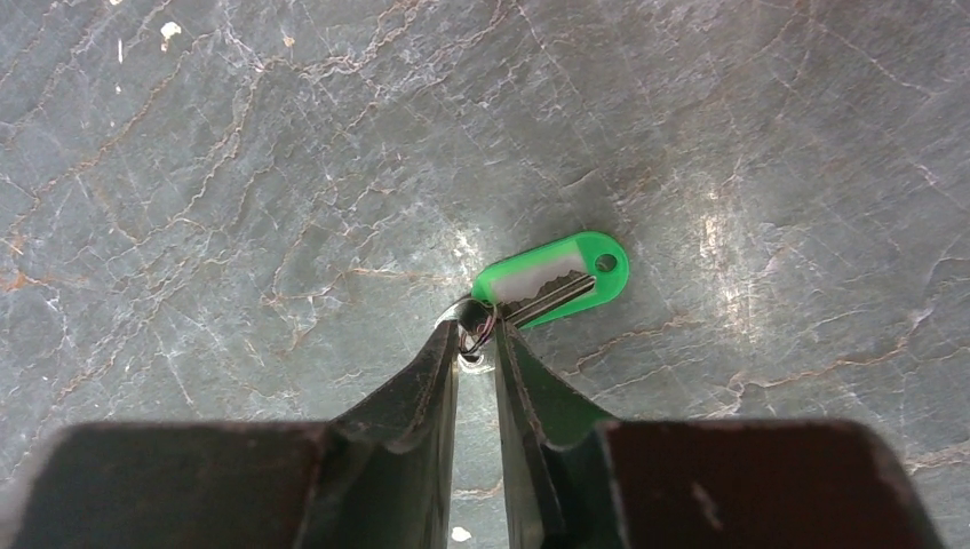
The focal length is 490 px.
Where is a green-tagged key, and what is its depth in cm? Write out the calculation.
Location: (571, 273)
Edges: (488, 302), (626, 256)
Size in pixels = sqrt((626 - 488)^2 + (302 - 256)^2) = 145 px
Real size ≈ 4.3 cm
Distance = focal length * real size / size in pixels = 490 * 4.3 / 145 = 14.5 cm
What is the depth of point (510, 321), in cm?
14.8
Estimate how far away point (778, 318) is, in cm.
13.6
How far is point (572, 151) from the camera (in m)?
0.14
